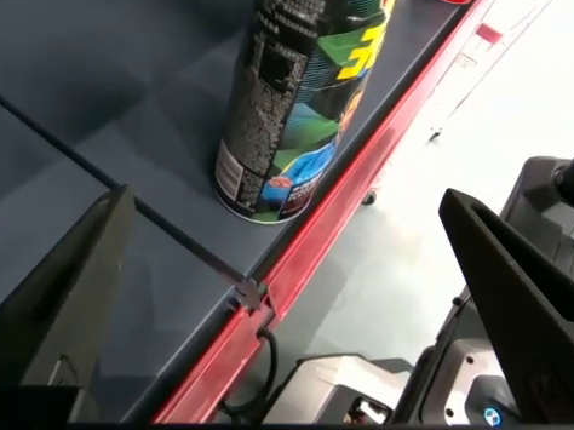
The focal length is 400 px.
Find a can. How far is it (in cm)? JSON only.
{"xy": [315, 32], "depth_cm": 14.1}
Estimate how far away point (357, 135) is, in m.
0.300
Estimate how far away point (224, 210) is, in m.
0.248
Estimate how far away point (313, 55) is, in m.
0.148
